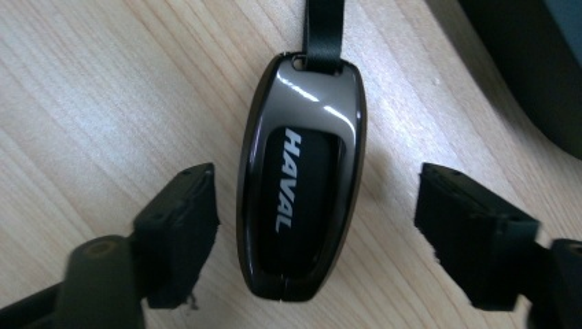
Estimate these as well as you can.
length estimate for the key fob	7.9 centimeters
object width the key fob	3.9 centimeters
